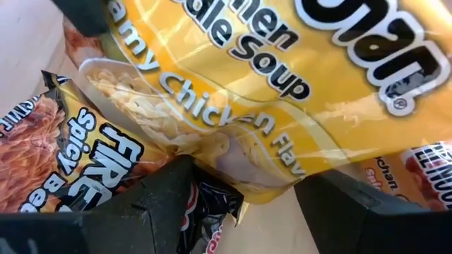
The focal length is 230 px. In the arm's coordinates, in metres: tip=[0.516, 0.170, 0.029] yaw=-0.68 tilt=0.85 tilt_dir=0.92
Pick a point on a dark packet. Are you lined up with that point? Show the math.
Dark packet: pixel (211, 204)
Going straight down, the gripper lands at: (246, 165)
Error right in the image ≈ -0.016 m
Error up in the image ≈ -0.018 m
Image right, in the arm's axes = (cos(yaw), sin(yaw)) = (cos(-0.68), sin(-0.68)) = (0.778, -0.629)
Image up, in the arm's axes = (-sin(yaw), cos(yaw)) = (0.629, 0.778)
Move = error right × image right + error up × image up = -0.016 × (0.778, -0.629) + (-0.018) × (0.629, 0.778) = (-0.024, -0.004) m
New position = tip + move = (0.516, 0.170) + (-0.024, -0.004) = (0.492, 0.166) m
Distance to move = √((-0.024)² + (-0.004)²) = 0.024 m
Lined up (within 0.02 m)? 0.024 ≥ 0.02, so no
